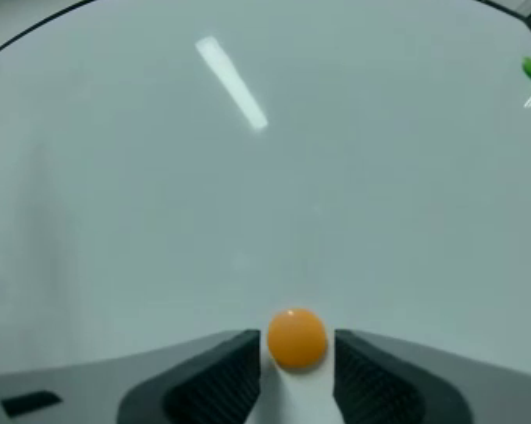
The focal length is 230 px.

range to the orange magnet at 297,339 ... 103 mm
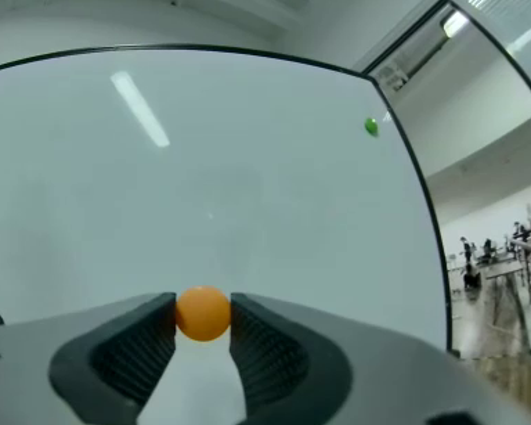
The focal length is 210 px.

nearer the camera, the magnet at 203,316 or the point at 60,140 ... the magnet at 203,316
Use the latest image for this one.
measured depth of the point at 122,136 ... 206 mm
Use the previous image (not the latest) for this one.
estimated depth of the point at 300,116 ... 148 mm
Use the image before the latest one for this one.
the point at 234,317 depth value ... 117 mm
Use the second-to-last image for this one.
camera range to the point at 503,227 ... 111 mm
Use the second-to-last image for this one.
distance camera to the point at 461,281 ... 107 mm
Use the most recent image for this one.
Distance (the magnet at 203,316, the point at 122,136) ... 232 mm
